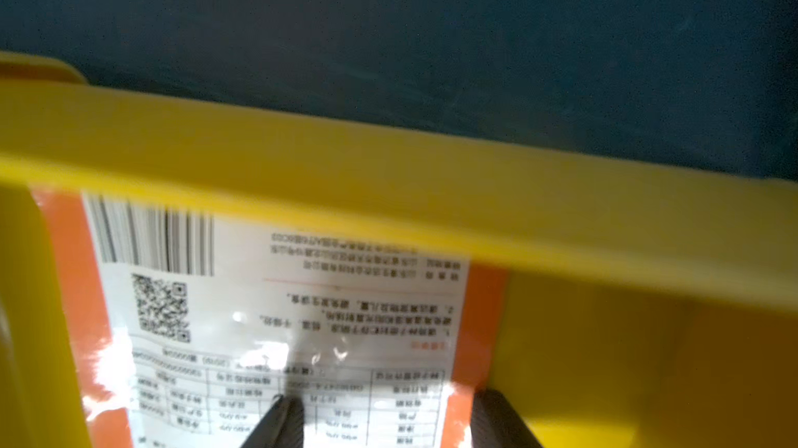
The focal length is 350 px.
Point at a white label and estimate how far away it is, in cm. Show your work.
Location: (251, 312)
Edges: (98, 368), (443, 416)
Size in the image = sqrt((443 - 98)^2 + (416 - 368)^2) = 348 px
Physical size ≈ 10.0 cm
Depth = focal length * physical size / size in the image = 350 * 10.0 / 348 = 10.1 cm
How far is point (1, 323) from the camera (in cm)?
10.9
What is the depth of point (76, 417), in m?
0.119
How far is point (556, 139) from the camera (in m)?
0.078
